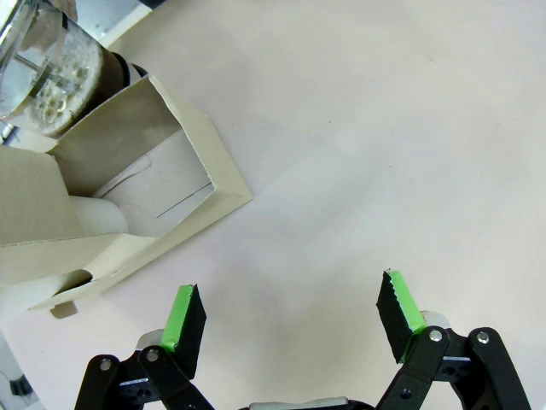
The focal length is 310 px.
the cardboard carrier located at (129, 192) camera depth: 10 inches
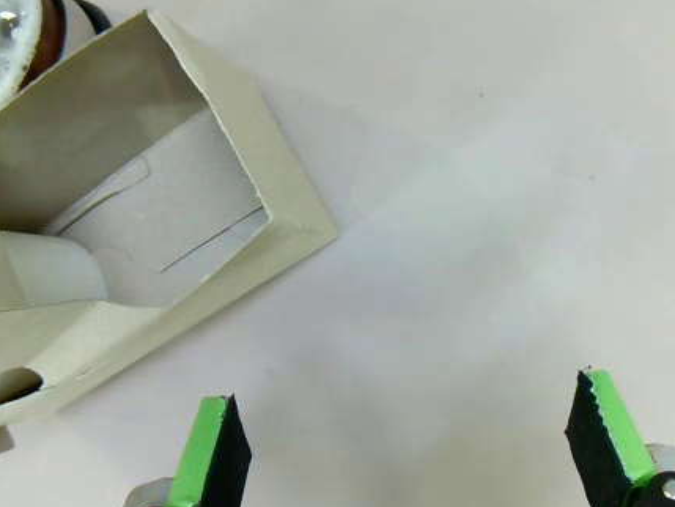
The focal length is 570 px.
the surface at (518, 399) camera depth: 9 inches
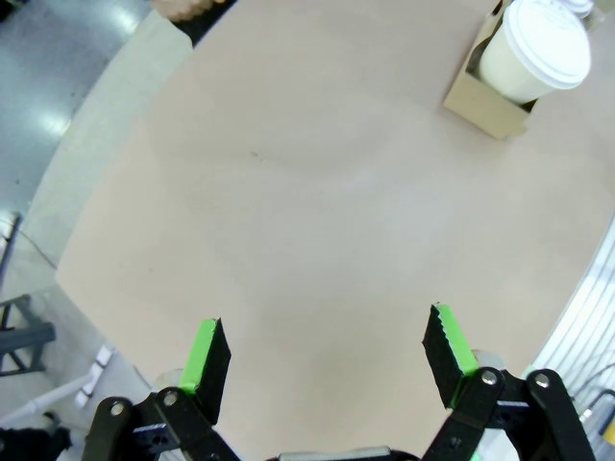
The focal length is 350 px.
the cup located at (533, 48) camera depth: 8 inches
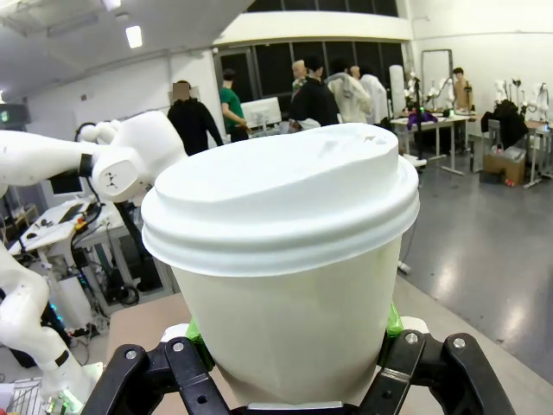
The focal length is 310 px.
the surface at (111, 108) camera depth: 213 inches
